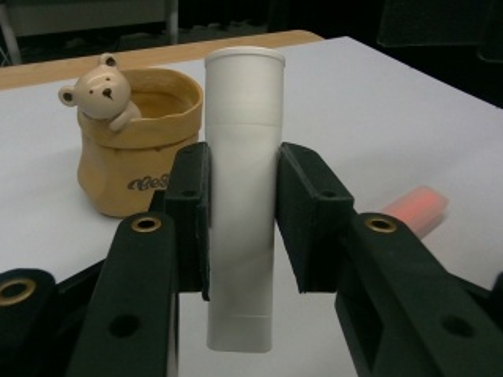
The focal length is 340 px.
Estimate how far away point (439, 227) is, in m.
0.26
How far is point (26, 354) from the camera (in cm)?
4.9
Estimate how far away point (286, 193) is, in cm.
9.0
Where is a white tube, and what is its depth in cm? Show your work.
Location: (243, 196)
Edge pixels: (245, 46), (245, 350)
Span in the image = 350 - 46 = 304 px
Actual span ≈ 8.2 cm
Distance from the camera = focal length * actual span / span in the image = 340 * 8.2 / 304 = 9.2 cm
